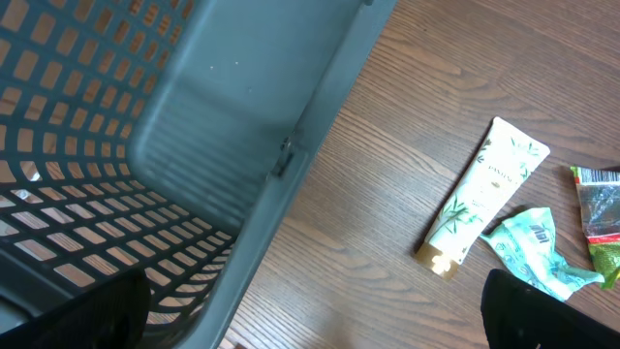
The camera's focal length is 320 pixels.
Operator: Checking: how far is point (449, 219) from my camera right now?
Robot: Approximately 15.2in
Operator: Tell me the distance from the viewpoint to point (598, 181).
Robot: Approximately 15.3in
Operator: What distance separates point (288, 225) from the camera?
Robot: Approximately 17.3in
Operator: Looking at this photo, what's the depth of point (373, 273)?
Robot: Approximately 16.7in
